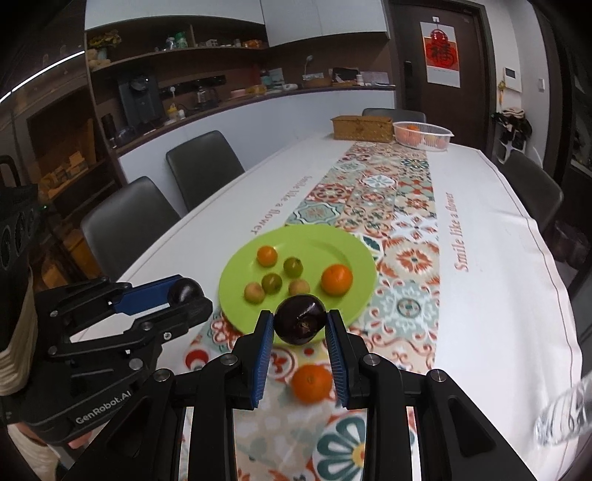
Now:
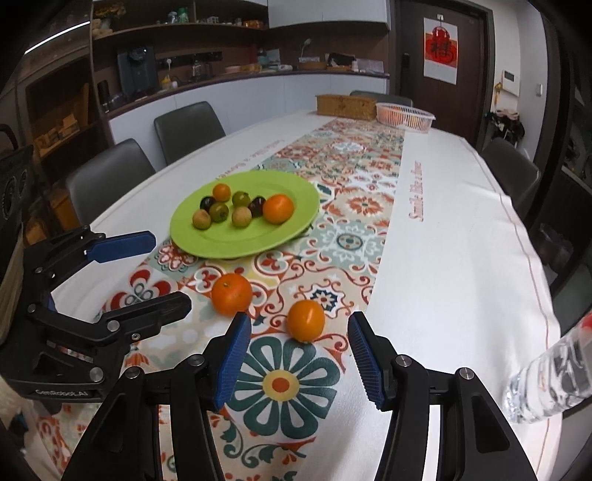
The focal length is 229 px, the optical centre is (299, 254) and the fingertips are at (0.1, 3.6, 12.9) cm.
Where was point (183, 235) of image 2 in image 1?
[236, 310]
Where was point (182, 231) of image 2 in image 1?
[234, 304]
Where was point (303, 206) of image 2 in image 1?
[359, 271]
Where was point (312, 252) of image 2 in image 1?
[376, 324]
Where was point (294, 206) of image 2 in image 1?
[352, 273]
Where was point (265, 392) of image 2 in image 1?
[355, 463]
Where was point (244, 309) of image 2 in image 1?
[325, 396]
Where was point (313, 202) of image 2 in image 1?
[370, 267]
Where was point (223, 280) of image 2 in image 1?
[305, 374]
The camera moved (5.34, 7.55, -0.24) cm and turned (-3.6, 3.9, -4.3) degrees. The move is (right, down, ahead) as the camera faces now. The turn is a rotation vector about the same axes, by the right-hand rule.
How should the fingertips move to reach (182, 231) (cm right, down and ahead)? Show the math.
In image 1: (234, 304)
Lens distortion: too large to triangulate
Depth by eye ≈ 28.3 cm
Right of the camera ≈ -16.0 cm
Down from the camera ≈ -3.3 cm
From the fingertips = (right, down, depth) − fingertips = (-16.0, -3.3, 28.3) − (0.1, 3.6, 12.9) = (-16.1, -6.9, 15.4) cm
Between the fingers? no
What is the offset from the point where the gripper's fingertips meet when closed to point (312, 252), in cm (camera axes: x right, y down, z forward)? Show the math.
In image 1: (376, 324)
Lens distortion: too large to triangulate
Depth by eye ≈ 26.5 cm
Right of the camera = (x − centre x) × depth / focal length = (312 − 299) × 26.5 / 229 = 1.5 cm
Down from the camera = (y − centre y) × depth / focal length = (252 − 254) × 26.5 / 229 = -0.2 cm
From the fingertips = (right, down, depth) − fingertips = (1.5, -0.2, 26.5) − (0.1, 3.6, 12.9) = (1.4, -3.8, 13.6) cm
Between the fingers? no
